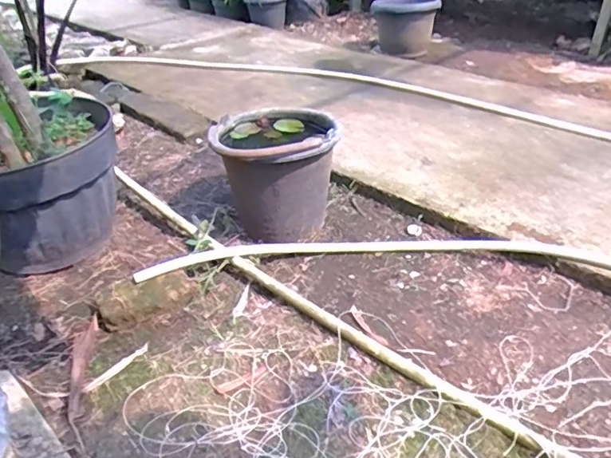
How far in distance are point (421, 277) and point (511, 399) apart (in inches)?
12.41

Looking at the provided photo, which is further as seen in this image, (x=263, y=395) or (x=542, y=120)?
(x=542, y=120)

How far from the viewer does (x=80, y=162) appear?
940 millimetres

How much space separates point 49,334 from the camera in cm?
94.0

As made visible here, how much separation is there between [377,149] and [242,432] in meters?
0.934

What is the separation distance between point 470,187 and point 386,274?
37.3cm

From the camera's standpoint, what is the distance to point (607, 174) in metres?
1.310

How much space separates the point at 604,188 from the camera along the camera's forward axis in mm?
1247

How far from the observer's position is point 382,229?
3.893 feet

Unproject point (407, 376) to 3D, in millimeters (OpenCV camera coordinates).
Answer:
(165, 237, 812)

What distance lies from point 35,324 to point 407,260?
29.60 inches

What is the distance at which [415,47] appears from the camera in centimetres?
241.7

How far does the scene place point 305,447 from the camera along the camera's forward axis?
2.375 ft

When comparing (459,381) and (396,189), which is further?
(396,189)

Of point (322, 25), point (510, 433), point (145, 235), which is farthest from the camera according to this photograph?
point (322, 25)

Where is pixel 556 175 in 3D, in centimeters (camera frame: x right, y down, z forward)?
(65.0, -13.9, 130.6)

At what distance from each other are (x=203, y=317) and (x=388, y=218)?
20.31 inches

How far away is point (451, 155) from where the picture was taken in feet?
4.638

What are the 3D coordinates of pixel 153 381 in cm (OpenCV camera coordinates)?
(-25.0, 25.1, 82.9)

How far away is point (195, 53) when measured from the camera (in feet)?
7.699

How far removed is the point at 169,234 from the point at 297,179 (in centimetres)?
35.8

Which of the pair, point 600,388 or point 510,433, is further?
point 600,388

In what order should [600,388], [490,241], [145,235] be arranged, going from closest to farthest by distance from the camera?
[600,388] < [490,241] < [145,235]
